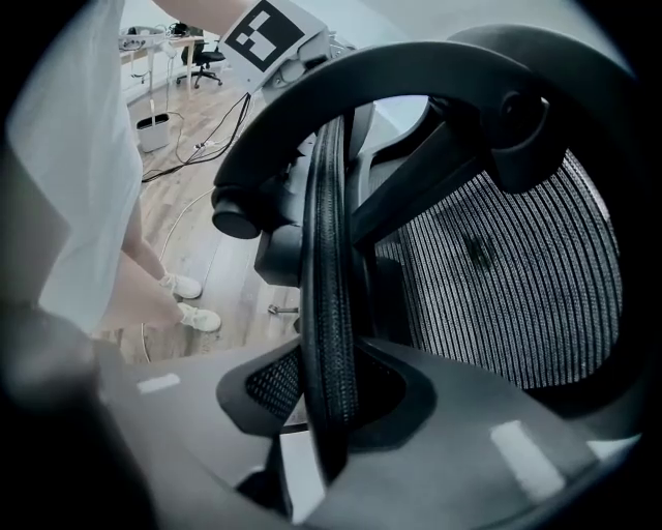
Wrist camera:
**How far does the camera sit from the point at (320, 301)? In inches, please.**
3 inches.

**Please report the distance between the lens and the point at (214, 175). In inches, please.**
Around 38 inches.

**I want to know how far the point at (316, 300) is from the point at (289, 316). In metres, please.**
It comes to 0.98 metres.

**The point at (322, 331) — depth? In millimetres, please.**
About 80 millimetres from the camera.

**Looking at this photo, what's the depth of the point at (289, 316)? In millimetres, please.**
About 960 millimetres.

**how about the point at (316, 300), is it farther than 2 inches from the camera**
Yes.

